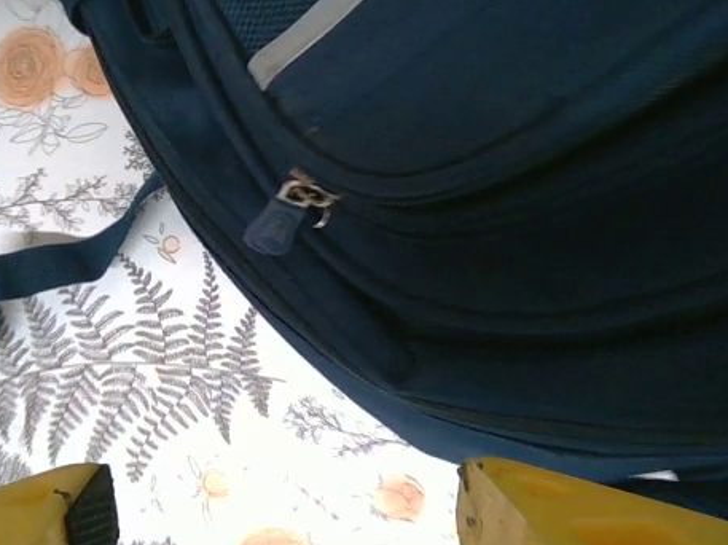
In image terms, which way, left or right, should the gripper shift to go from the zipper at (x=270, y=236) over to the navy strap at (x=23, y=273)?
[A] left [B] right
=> [A] left
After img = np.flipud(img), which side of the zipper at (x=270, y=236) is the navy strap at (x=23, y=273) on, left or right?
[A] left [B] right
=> [A] left
